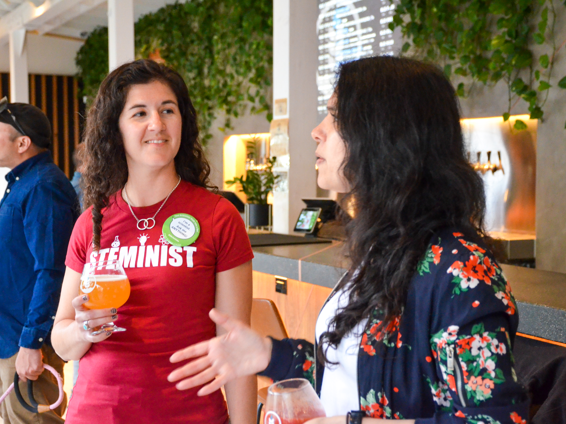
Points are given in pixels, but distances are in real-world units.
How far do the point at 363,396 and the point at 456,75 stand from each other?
4.41 meters

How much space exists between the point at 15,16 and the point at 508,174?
8.59 m

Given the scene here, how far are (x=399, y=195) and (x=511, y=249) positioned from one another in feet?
12.5

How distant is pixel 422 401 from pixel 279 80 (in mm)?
4186

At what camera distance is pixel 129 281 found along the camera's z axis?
1.40m

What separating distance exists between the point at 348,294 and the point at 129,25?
6516 millimetres

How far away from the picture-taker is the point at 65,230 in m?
2.15

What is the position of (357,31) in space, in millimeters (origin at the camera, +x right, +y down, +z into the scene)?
(667, -1613, 4998)

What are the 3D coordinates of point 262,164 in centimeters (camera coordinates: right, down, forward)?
(-28, -66, 778)

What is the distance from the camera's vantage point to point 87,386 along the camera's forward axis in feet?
4.68

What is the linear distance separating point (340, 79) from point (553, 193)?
3.89 m

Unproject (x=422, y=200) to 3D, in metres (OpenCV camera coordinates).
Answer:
(0.25, -0.02, 1.01)

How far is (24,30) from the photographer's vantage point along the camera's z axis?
9574 millimetres

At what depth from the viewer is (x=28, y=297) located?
220 centimetres

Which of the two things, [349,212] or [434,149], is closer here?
[434,149]

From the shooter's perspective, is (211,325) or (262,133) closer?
(211,325)

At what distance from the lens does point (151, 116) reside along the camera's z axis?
5.09ft

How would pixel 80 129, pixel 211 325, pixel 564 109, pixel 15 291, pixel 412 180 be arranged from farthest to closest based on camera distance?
pixel 80 129
pixel 564 109
pixel 15 291
pixel 211 325
pixel 412 180

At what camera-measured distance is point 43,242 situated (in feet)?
6.89

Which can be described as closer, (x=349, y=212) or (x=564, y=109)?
(x=349, y=212)

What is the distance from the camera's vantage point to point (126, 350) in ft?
4.65

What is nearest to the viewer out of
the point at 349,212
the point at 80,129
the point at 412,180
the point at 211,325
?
the point at 412,180

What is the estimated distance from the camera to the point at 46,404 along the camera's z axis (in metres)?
2.23
